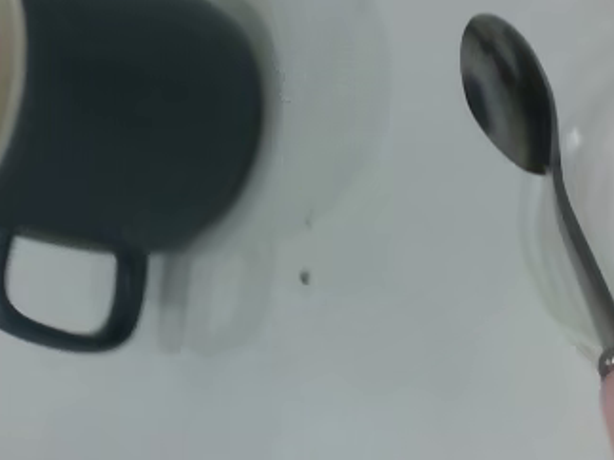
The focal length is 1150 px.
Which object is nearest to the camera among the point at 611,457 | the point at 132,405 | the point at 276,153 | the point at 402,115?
the point at 611,457

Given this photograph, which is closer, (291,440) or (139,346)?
(291,440)

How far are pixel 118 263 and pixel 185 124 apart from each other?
0.061 meters

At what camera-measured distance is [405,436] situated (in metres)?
0.315

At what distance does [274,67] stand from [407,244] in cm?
8.5

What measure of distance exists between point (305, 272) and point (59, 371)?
14.3 cm

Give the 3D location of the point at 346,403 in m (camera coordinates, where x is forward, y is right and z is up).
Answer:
(0.333, 0.012, -0.050)

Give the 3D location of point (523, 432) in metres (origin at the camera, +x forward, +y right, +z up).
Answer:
(0.287, 0.053, -0.050)

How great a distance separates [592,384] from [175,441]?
0.538 feet

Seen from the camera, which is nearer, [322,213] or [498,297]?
[498,297]

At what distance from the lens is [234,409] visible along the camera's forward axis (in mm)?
369

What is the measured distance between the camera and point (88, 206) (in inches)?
13.46

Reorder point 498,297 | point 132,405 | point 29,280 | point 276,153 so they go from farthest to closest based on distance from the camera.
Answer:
point 29,280 → point 132,405 → point 276,153 → point 498,297

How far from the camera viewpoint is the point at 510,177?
0.300m

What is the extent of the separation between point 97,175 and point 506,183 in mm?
117

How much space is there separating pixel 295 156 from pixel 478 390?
10.1 centimetres

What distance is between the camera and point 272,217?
14.41 inches

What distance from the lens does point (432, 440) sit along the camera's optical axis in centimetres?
30.8

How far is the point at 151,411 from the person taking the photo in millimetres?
402

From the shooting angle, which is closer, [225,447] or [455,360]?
[455,360]

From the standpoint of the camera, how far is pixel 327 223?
0.347 metres

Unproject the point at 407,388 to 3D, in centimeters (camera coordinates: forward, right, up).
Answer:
(31.7, 2.8, -4.4)

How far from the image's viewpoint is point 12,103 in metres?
0.314
